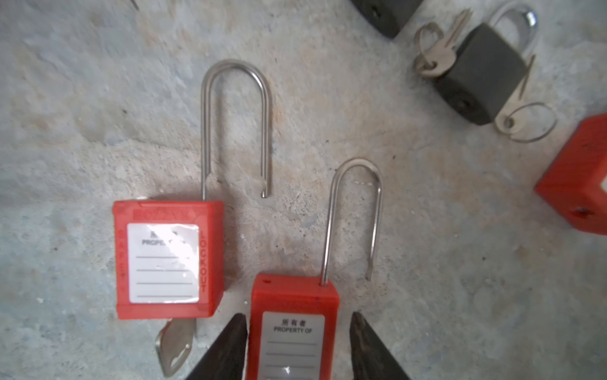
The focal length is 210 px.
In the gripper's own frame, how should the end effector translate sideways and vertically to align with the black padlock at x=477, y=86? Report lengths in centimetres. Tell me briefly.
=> Shift 9 cm right and 9 cm up.
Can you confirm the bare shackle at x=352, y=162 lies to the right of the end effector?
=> yep
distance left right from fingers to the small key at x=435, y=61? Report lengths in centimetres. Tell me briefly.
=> For the small key at x=435, y=61: 7 cm right.
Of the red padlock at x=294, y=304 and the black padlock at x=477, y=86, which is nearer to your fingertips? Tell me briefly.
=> The red padlock is nearest.
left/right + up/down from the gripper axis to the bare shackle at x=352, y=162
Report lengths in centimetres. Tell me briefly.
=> It's 3 cm right and 6 cm up.
